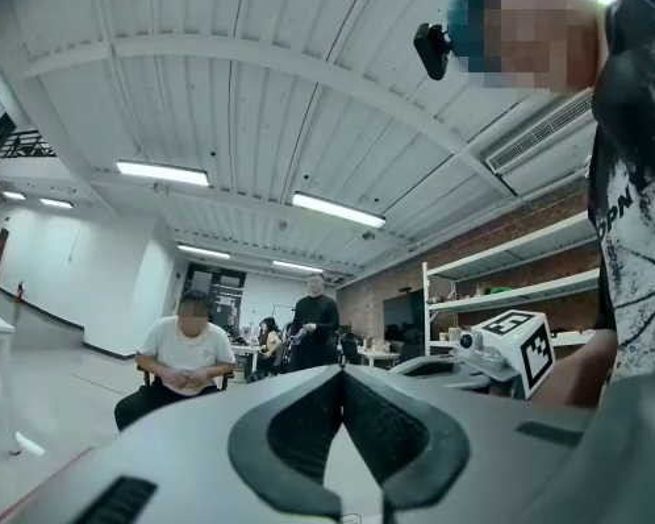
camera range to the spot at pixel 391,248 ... 416.8 centimeters
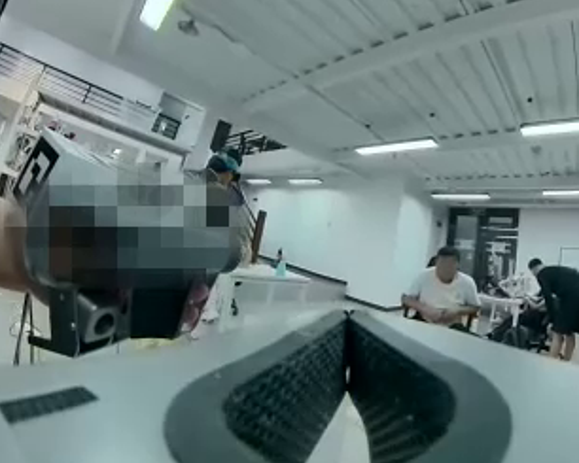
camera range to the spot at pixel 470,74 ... 203.1 centimeters
